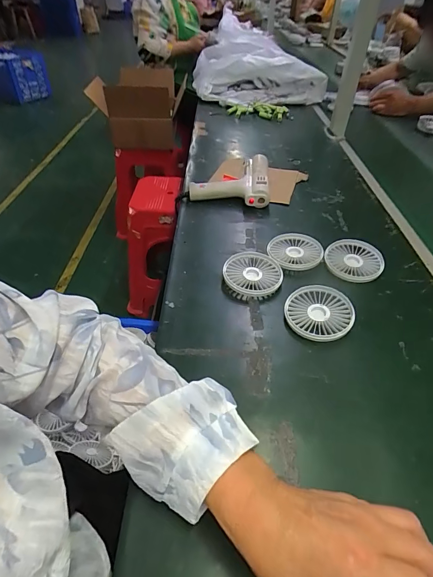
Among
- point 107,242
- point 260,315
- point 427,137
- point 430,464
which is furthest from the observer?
point 107,242

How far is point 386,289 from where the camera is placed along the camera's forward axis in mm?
520

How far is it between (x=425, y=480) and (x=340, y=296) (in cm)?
23.3

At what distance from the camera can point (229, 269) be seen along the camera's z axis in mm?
535

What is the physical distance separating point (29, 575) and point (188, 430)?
131 mm

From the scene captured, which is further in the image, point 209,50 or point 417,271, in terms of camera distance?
point 209,50

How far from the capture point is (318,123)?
3.291 ft

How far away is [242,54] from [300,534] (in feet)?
4.13

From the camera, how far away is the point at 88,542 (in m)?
0.34

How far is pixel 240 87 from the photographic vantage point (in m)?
1.21

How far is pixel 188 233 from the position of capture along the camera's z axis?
63.0cm

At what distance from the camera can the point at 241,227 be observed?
64.8 centimetres

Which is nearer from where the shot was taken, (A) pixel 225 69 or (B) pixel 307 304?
(B) pixel 307 304

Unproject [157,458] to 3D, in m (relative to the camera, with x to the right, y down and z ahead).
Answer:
(-0.048, 0.139, 0.284)

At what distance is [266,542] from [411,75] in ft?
6.39

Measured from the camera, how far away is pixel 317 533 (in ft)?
0.76

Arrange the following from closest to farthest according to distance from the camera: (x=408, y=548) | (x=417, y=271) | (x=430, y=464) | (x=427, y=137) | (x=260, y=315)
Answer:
(x=408, y=548)
(x=430, y=464)
(x=260, y=315)
(x=417, y=271)
(x=427, y=137)

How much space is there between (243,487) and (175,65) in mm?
1674

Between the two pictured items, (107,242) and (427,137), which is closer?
(427,137)

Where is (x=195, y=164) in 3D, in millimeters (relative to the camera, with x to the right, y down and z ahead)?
(-53, -307, 859)

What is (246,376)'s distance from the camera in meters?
0.41

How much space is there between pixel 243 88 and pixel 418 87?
913mm

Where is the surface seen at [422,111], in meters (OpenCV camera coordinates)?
(0.739, -0.636, 1.248)
